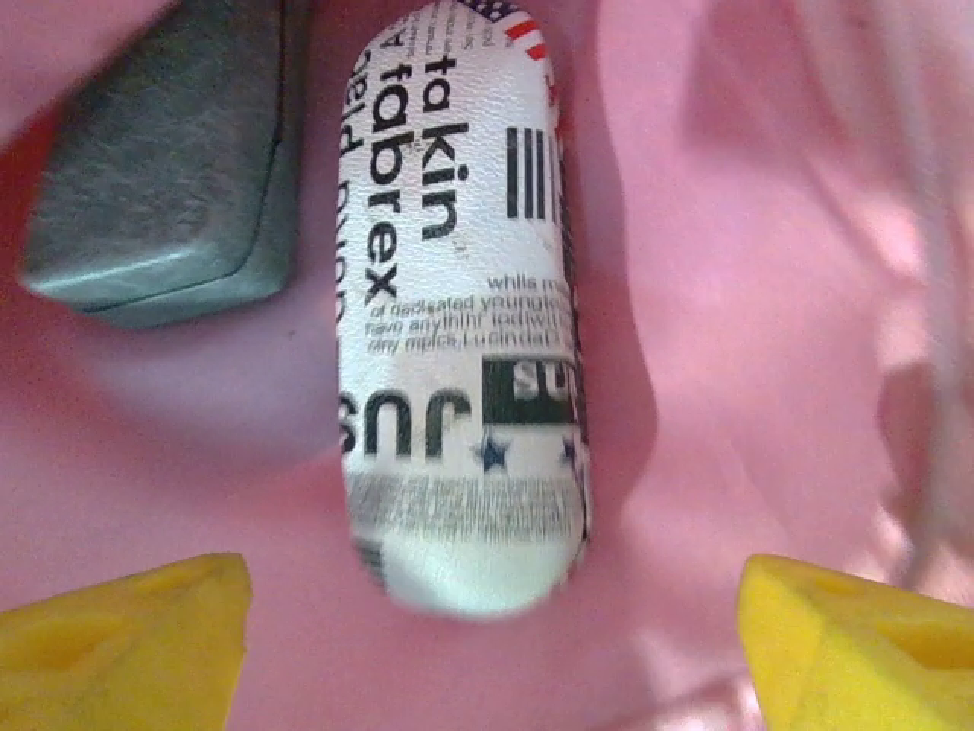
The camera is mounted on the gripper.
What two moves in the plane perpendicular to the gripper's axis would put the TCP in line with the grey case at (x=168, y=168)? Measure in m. Go 0.088 m left and 0.050 m up.
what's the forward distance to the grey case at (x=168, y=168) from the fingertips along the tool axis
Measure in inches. 3.8 in more.
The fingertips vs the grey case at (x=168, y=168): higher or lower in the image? In the image, the fingertips appear lower than the grey case at (x=168, y=168).
